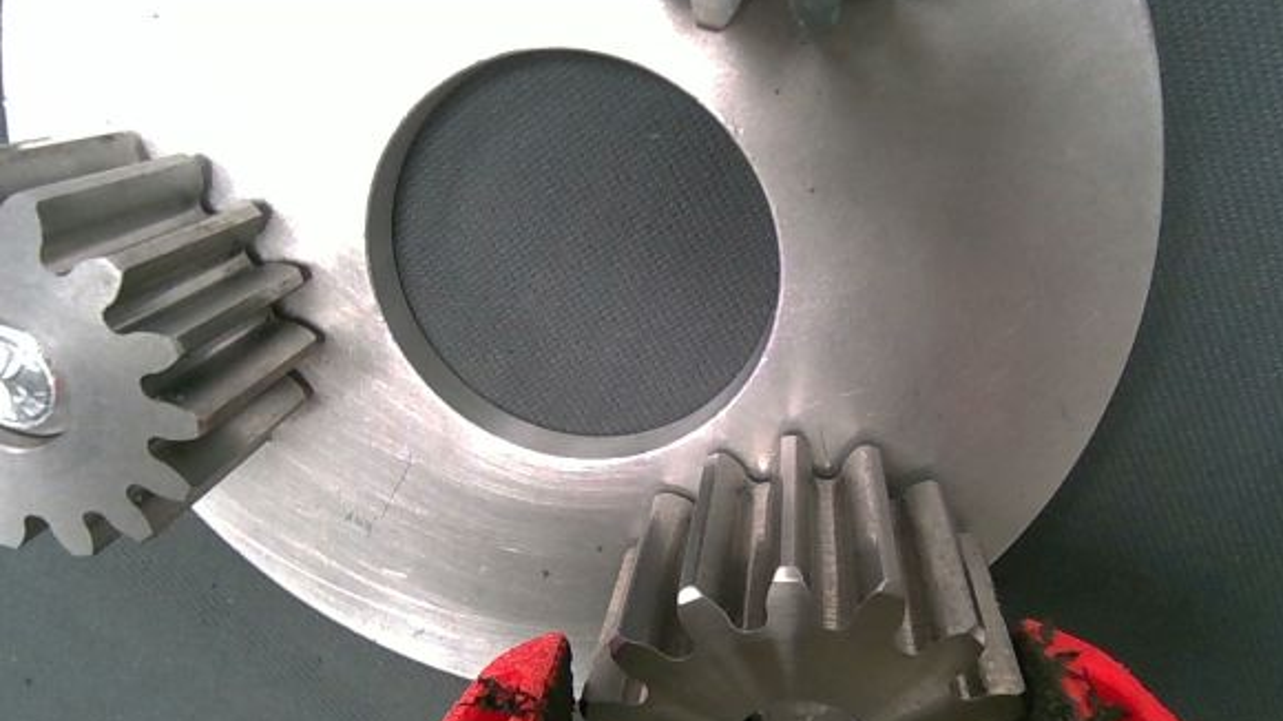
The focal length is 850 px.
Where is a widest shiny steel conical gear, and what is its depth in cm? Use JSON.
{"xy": [149, 354], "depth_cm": 8.2}
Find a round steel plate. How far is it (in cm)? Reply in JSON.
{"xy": [952, 149], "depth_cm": 9.4}
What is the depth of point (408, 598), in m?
0.127
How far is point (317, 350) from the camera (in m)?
0.109
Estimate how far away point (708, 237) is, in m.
0.106
